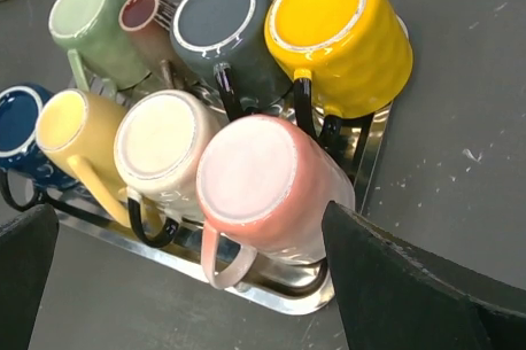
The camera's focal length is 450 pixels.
<question>Which side of the cream mug @ column 163, row 134 needs a block so the pink mug @ column 268, row 183 can't slide sideways into it, right or left, from the camera's view? Return JSON.</question>
<answer>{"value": "right"}</answer>
<question>Suppose wrapping paper unrolled sideways across the frame reached the bright yellow mug @ column 334, row 33 first and the cream mug @ column 163, row 134 second. Which edge, right or left, did it start at? Return JSON.</question>
<answer>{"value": "right"}</answer>
